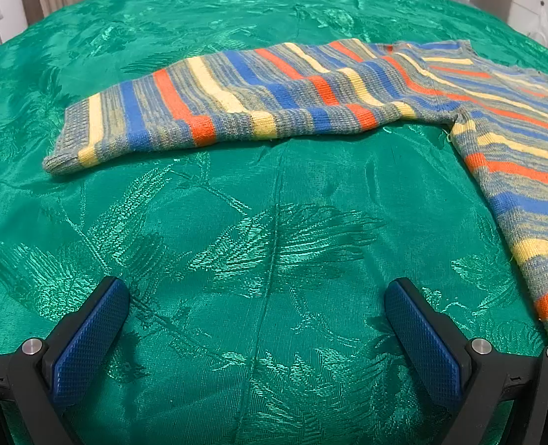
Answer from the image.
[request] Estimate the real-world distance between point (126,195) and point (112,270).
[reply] Looks like 3.5 cm.
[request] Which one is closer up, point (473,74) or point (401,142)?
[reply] Point (401,142) is nearer.
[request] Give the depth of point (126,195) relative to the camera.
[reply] The depth is 11.7 cm.
